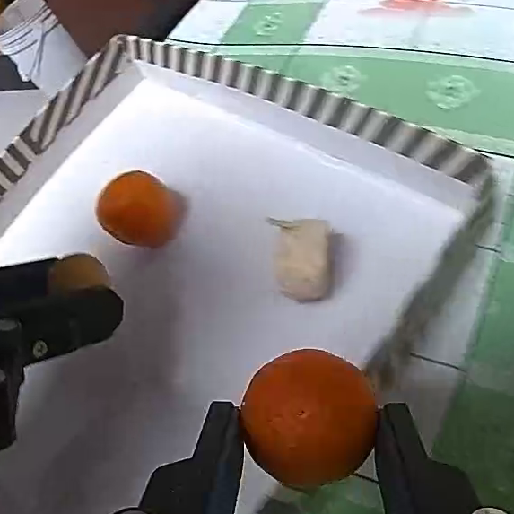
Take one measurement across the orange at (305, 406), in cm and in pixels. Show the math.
True span ≈ 3.0 cm
Opposite edges: (288, 353), (331, 482)
Apparent span = √((331 − 288)² + (482 − 353)²) = 136 px
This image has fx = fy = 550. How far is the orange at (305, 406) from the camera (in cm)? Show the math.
Distance from the camera = focal length × true span / apparent span = 550 × 3.0 / 136 = 12.1 cm
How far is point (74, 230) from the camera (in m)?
0.27
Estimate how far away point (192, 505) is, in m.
0.08
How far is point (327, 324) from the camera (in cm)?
20.5
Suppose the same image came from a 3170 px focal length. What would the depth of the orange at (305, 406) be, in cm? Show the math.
Distance from the camera = focal length × true span / apparent span = 3170 × 3.0 / 136 = 69.9 cm
